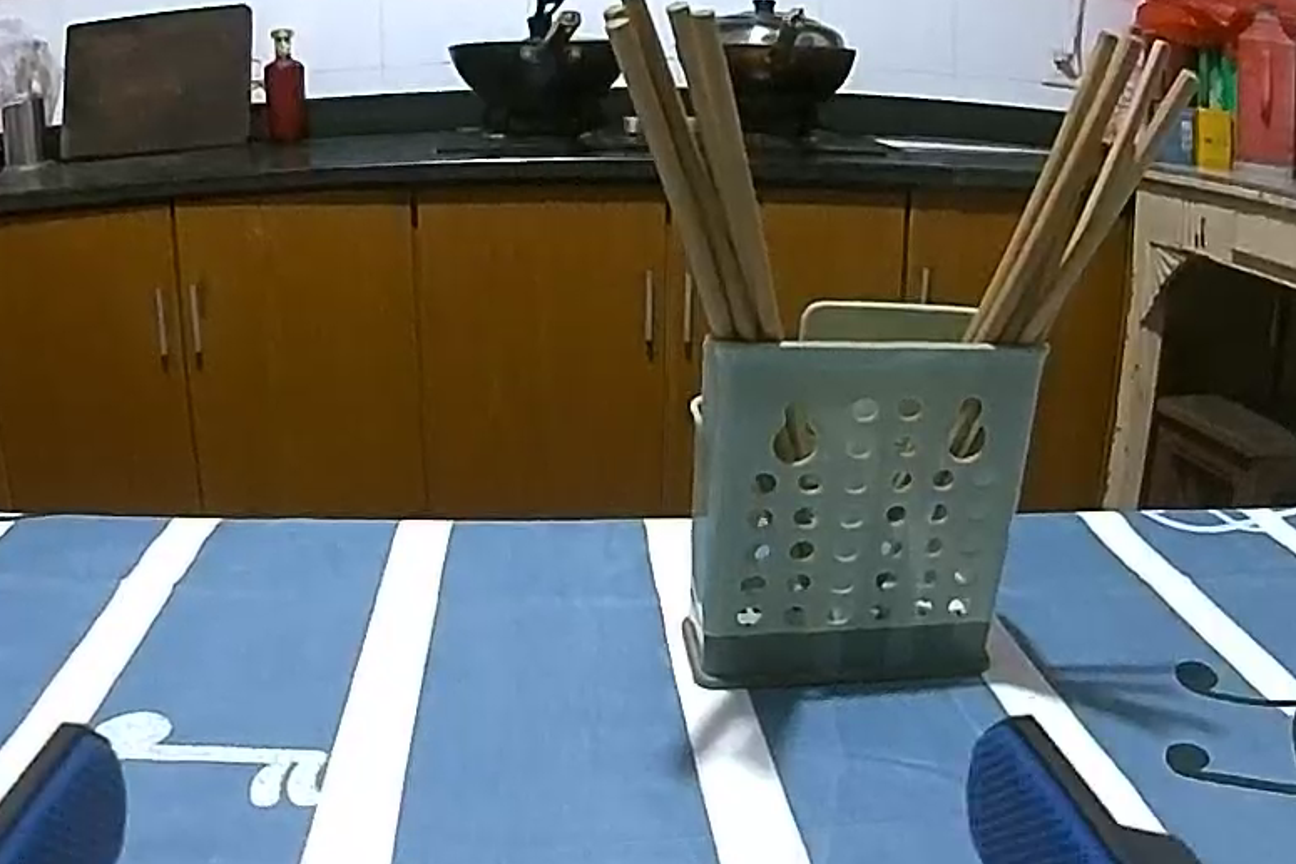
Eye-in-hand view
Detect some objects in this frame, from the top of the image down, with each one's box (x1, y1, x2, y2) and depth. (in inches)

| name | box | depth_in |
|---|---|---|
| red bottle | [263, 28, 308, 144] | 75.8 |
| wooden cabinet | [415, 194, 667, 518] | 62.4 |
| wooden cabinet | [174, 199, 425, 516] | 61.8 |

